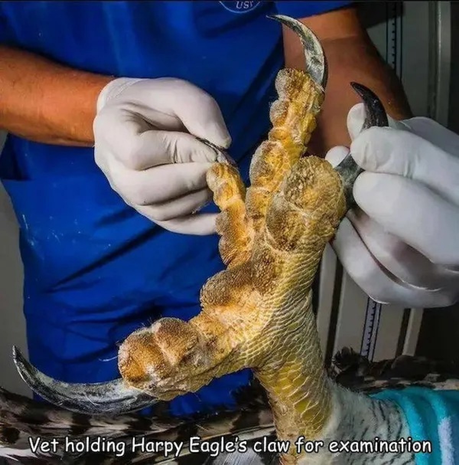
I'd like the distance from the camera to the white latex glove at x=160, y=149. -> Approximately 0.598 m
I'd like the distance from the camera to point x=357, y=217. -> Approximately 0.593 m
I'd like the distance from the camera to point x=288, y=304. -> Approximately 0.500 m
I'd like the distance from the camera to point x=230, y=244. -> Approximately 0.514 m
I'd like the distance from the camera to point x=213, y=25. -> Approximately 0.674 m
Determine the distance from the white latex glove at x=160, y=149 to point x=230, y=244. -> Approximately 0.111 m
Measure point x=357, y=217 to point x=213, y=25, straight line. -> Approximately 0.182 m
